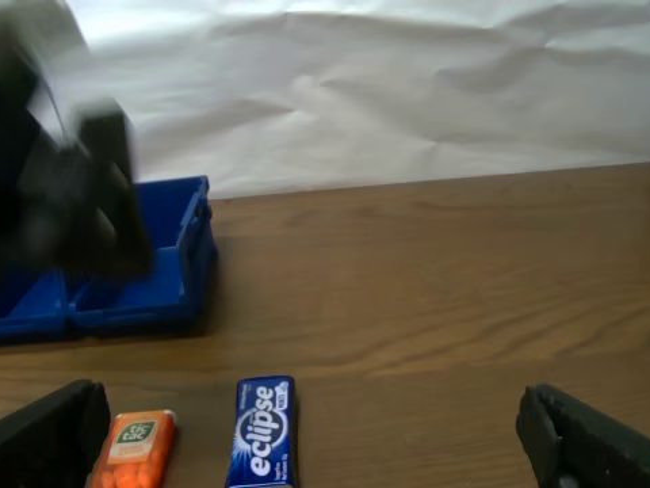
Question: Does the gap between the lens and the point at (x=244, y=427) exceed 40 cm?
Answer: no

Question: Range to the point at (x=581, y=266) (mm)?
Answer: 425 mm

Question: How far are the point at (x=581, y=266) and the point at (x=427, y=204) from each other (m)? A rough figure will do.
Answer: 0.19 m

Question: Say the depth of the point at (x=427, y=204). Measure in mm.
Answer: 560 mm

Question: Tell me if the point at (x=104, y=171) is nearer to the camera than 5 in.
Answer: no

